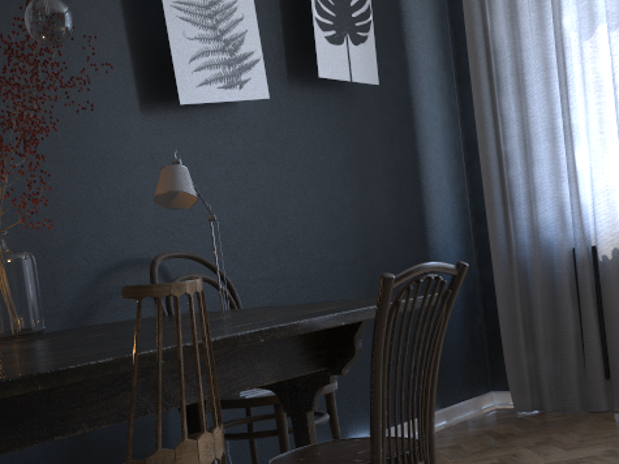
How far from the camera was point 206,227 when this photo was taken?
4149 mm

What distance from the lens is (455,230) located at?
545 cm

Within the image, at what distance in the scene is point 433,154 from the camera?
536cm

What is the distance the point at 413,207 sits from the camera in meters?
5.19

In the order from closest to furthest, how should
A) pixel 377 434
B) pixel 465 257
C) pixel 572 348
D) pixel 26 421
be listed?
pixel 26 421 → pixel 377 434 → pixel 572 348 → pixel 465 257

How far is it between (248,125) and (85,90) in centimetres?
75

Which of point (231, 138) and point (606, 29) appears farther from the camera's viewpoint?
point (606, 29)

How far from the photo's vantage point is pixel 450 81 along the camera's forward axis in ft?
18.2

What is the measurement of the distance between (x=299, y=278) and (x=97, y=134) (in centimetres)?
106

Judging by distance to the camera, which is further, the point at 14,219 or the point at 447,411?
the point at 447,411

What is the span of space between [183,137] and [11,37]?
0.94m

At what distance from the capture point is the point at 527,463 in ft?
13.6

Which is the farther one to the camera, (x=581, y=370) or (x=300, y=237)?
(x=581, y=370)

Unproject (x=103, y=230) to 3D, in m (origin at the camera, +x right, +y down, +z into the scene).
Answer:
(-0.65, 0.00, 3.78)

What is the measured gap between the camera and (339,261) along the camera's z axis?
472 cm

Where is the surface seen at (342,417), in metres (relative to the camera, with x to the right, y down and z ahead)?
(0.13, 0.75, 4.63)

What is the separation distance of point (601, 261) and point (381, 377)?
2760 mm

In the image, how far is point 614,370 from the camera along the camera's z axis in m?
4.94

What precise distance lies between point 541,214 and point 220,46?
1.76m

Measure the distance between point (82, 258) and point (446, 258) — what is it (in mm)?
2128

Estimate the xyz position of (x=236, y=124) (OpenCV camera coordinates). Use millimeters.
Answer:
(-260, -387, 4330)

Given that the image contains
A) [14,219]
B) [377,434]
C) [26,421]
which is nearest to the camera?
[26,421]

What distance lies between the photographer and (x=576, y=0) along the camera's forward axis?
499cm
